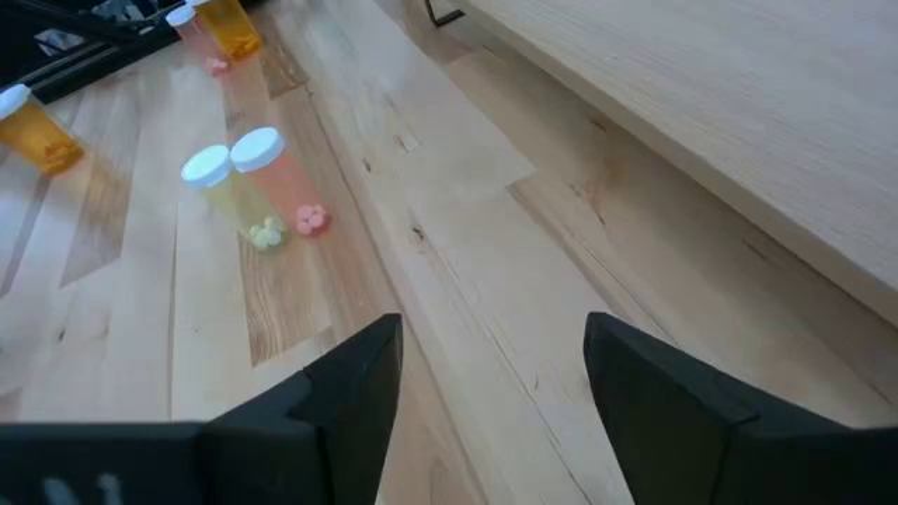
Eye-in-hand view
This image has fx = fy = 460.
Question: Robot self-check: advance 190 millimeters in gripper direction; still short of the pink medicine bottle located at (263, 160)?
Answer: no

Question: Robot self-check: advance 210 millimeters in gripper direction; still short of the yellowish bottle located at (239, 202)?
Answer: no

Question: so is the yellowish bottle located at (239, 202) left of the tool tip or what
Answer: yes

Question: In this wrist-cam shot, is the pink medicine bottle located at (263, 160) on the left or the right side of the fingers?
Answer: left

